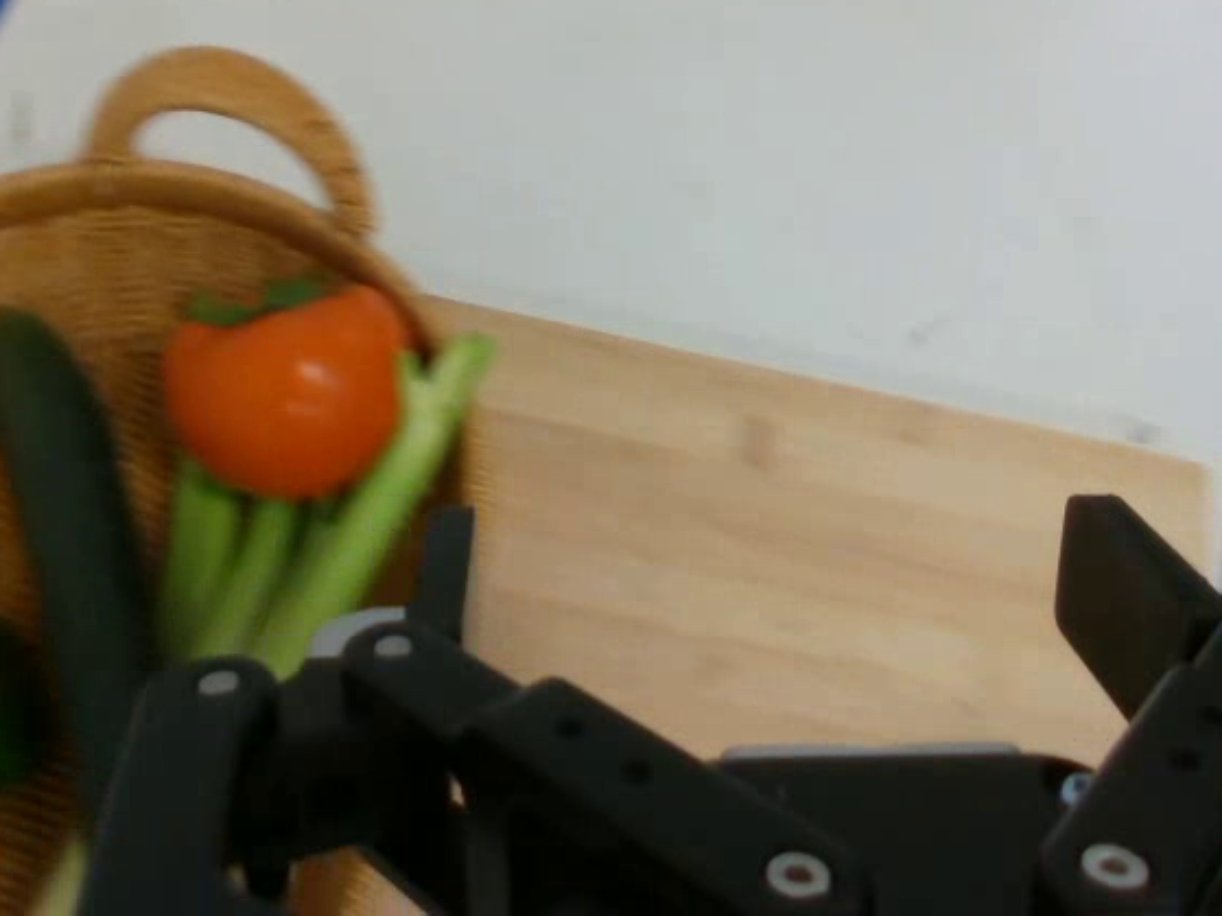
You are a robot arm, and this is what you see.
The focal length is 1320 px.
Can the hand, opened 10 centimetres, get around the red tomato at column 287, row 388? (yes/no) yes
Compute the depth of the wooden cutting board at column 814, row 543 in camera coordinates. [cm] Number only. 53.4
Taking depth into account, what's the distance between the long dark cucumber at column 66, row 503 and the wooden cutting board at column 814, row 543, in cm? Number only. 28.4
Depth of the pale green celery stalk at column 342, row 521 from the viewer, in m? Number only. 0.467
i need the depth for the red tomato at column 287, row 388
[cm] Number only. 43.8
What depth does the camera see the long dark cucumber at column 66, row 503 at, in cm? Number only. 45.7
